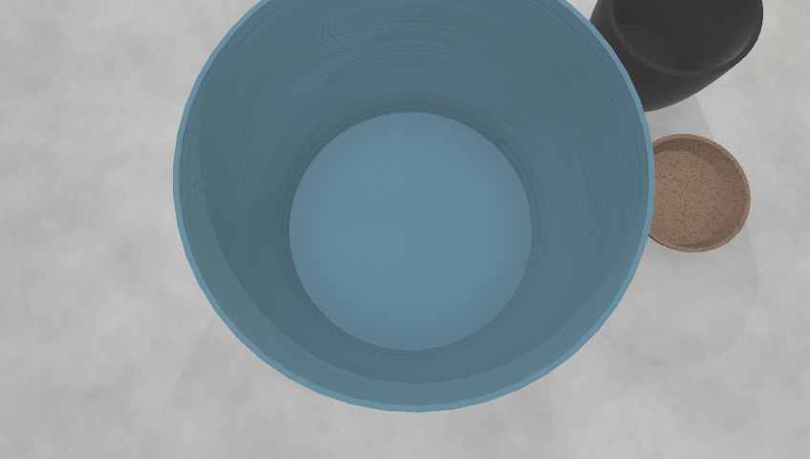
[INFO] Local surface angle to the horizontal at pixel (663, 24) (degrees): 73
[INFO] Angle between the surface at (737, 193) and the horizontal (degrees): 71
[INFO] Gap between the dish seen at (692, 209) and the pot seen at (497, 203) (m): 0.066
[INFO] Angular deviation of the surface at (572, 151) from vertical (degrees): 6
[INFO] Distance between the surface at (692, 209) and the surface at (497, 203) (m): 0.158
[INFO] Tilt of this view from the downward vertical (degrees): 11
